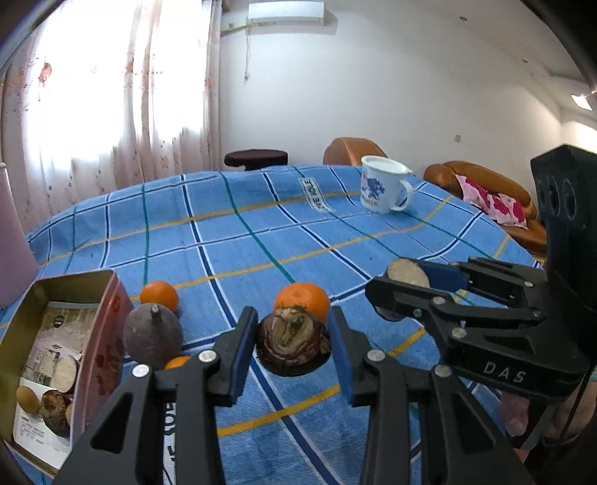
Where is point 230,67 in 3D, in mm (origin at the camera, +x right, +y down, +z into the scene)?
(-671, -2051, 1792)

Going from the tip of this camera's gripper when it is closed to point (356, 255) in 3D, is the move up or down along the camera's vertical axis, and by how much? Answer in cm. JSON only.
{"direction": "up", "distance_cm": 3.5}

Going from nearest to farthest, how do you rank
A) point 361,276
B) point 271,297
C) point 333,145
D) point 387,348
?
1. point 387,348
2. point 271,297
3. point 361,276
4. point 333,145

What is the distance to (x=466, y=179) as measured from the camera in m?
1.813

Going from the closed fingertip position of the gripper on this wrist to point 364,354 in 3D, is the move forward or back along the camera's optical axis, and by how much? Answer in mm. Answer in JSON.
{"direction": "back", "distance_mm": 51}

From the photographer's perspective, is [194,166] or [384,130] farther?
[384,130]

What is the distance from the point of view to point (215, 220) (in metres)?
0.354

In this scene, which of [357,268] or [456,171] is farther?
[456,171]

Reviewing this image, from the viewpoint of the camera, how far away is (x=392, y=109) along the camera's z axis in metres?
1.954

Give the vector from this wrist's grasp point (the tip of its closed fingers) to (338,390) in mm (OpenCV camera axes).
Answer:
(34, 63, 11)

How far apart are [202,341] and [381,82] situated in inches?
107.98

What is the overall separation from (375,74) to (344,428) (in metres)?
2.776

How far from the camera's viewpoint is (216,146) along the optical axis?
2.116 meters

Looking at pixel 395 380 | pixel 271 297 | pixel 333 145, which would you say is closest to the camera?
pixel 395 380

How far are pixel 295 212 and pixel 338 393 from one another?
1.013 ft

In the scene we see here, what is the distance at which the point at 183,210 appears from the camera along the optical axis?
0.349 metres

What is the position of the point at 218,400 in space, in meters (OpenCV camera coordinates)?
(-0.026, 0.050, 0.065)

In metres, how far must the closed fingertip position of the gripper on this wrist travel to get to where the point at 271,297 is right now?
0.094

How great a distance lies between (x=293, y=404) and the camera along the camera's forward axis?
0.436 ft

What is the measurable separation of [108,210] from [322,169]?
17.30 inches

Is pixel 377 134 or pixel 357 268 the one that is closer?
pixel 357 268

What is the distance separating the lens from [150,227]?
1.052 feet

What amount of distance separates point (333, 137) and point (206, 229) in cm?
233.1

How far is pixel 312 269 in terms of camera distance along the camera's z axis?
26.0 centimetres

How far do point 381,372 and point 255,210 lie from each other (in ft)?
1.161

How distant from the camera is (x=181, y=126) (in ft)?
5.065

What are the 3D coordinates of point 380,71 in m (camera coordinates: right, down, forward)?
(0.958, -1.986, 1.731)
